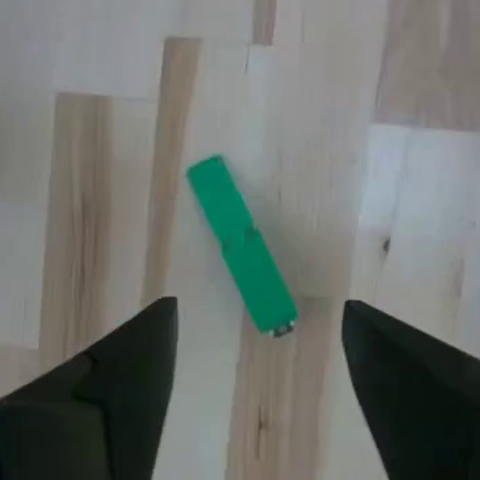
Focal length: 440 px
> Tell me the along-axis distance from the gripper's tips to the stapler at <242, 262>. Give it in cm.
6.3
